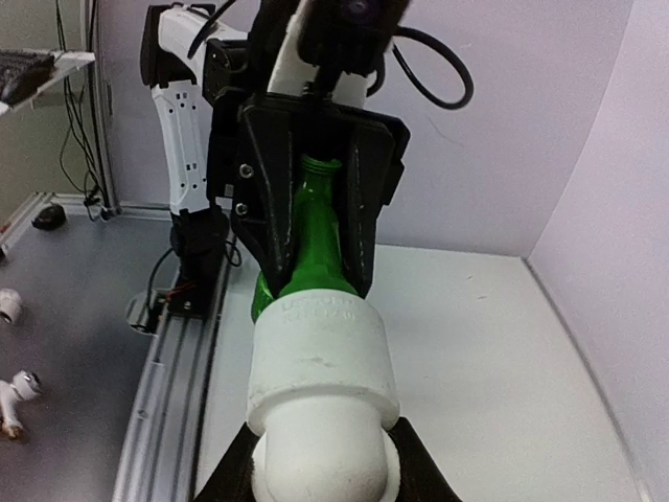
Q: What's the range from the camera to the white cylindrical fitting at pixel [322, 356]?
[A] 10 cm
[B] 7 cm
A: [B]
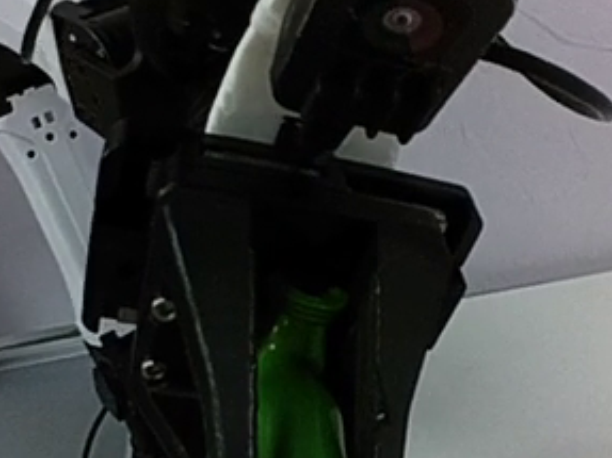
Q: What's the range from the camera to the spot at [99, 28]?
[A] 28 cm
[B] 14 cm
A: [A]
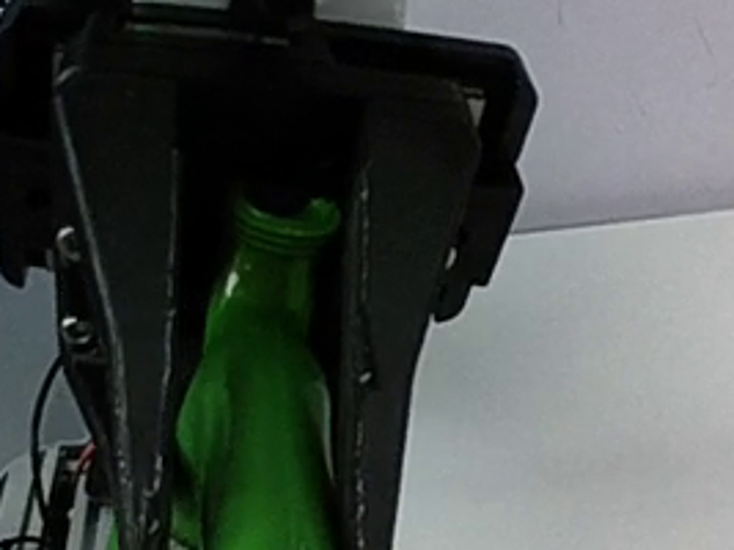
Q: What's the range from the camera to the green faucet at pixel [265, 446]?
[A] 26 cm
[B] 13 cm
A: [B]
